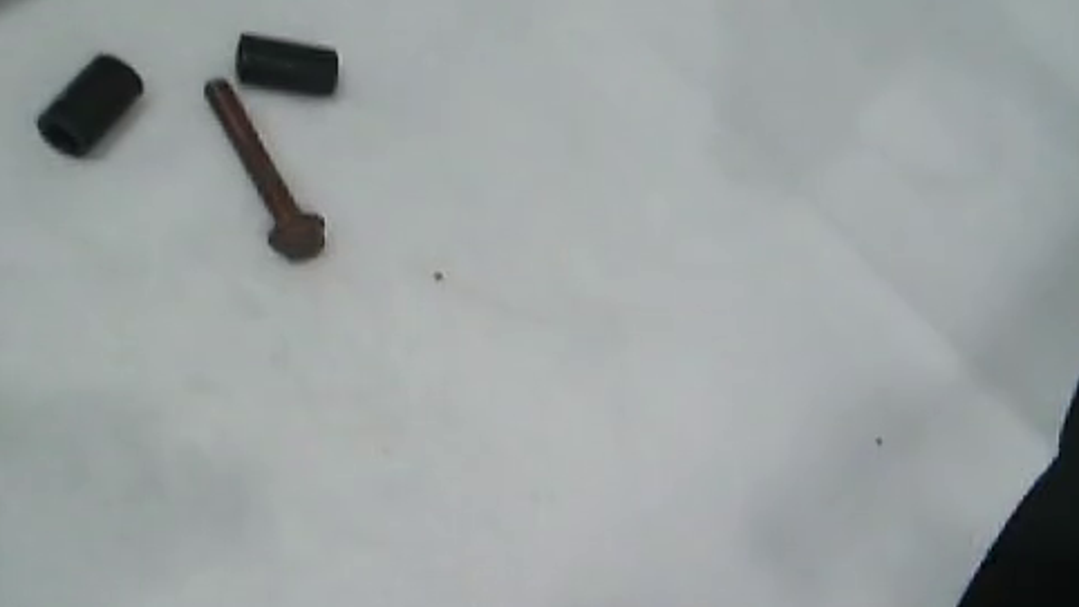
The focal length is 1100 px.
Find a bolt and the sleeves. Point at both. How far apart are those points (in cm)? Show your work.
Bolt: at (263, 171), depth ≈ 38.6 cm
Sleeves: at (90, 101), depth ≈ 36.2 cm
Gap in the image plane ≈ 5.1 cm
Depth gap = 38.6 - 36.2 = 2.4 cm
Distance = sqrt(gap in the image plane^2 + depth gap^2) = sqrt(5.1^2 + 2.4^2) = 5.6 cm
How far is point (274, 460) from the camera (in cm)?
36.4
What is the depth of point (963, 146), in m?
0.578
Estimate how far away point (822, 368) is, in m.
0.482
